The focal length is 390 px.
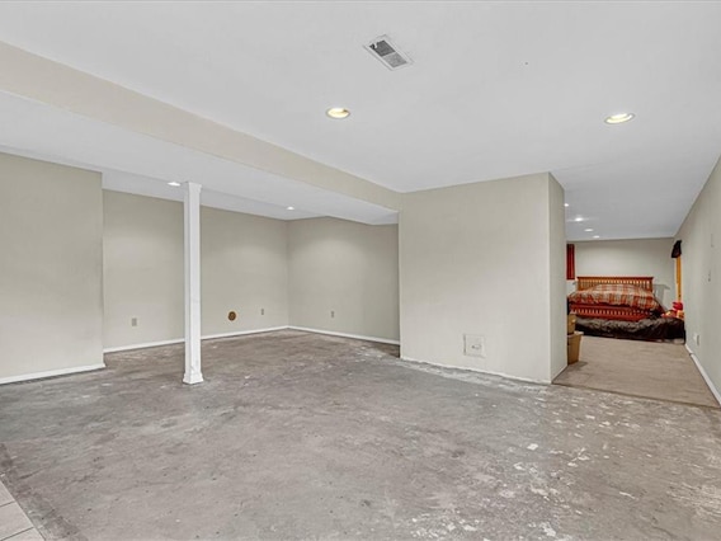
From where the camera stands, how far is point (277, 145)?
3.72 meters

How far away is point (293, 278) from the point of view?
8.76 metres

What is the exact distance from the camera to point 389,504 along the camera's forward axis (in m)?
2.12

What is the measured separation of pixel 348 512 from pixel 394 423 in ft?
4.19

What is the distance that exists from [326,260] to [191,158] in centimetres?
500

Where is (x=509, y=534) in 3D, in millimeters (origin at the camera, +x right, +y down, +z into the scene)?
(720, 1272, 1884)

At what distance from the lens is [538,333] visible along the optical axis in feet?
14.9

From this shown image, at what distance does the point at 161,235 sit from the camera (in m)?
6.71

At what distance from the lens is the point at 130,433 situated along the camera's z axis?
303cm

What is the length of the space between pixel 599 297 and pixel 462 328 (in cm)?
639

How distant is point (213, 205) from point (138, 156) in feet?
13.1

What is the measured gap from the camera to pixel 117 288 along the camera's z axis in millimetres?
6110

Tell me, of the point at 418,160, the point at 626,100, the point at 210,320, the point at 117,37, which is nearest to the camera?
the point at 117,37

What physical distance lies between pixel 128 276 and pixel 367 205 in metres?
4.10

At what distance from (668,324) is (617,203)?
308cm

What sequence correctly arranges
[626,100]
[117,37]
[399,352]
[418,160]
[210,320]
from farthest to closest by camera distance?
[210,320] → [399,352] → [418,160] → [626,100] → [117,37]

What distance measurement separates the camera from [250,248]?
8.13 meters

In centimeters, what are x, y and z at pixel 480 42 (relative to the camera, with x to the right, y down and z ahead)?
(62, -118, 202)

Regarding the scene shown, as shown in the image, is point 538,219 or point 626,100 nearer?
point 626,100

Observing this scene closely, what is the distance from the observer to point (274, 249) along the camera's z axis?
862 cm

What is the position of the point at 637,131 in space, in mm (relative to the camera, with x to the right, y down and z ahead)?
(2292, -1149, 3237)

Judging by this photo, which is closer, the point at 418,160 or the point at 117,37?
the point at 117,37

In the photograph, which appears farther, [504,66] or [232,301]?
[232,301]
